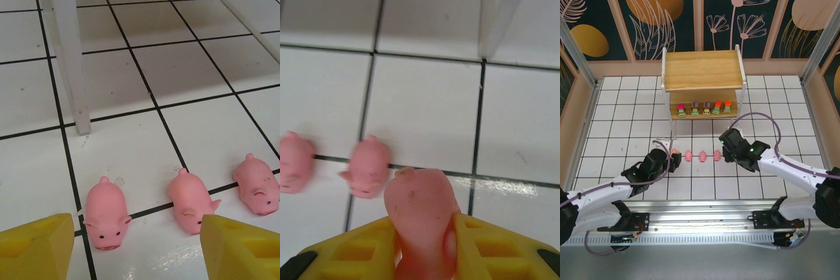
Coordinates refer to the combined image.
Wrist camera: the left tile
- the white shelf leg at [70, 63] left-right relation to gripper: left
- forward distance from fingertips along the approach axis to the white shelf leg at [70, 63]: 8.6 centimeters
